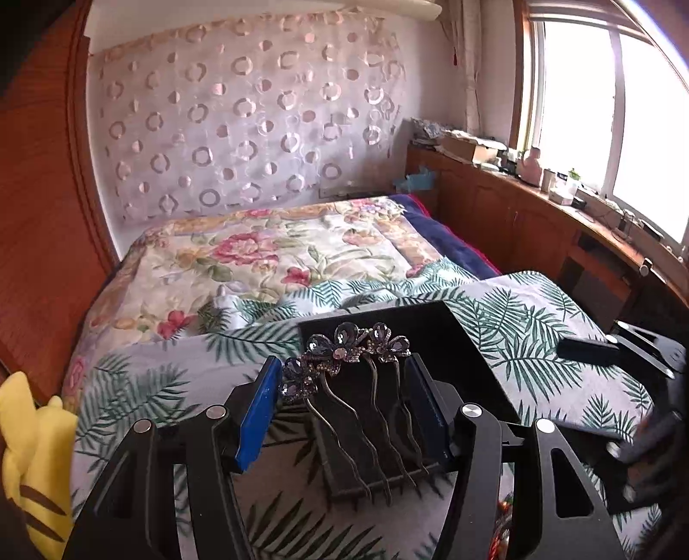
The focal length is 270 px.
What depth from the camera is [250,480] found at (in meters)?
0.149

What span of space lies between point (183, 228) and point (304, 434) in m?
1.194

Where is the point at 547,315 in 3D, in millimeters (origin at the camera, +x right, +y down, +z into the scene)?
(284, 30, 290)

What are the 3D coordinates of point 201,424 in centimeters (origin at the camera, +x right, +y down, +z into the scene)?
(-4.4, 4.0, 6.6)

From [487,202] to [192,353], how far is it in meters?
1.625

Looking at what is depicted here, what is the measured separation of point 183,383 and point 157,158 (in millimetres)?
1902

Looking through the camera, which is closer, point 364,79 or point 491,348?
point 491,348

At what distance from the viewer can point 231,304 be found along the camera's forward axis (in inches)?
23.63

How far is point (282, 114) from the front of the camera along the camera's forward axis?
1.492 meters

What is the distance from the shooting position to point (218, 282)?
2.549 feet

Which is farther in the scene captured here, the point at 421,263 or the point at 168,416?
the point at 421,263

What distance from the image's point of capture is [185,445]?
2.34 inches

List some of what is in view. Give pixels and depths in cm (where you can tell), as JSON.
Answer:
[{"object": "yellow plush toy", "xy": [35, 452]}, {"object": "hair comb", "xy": [345, 349], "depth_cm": 13.7}, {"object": "floral bed", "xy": [259, 254], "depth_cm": 91.7}]

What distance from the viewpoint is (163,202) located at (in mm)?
1530

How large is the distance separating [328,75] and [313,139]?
51.7 cm

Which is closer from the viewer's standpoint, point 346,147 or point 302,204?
point 346,147

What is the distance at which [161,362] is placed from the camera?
0.222m

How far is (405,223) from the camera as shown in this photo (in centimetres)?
116.2
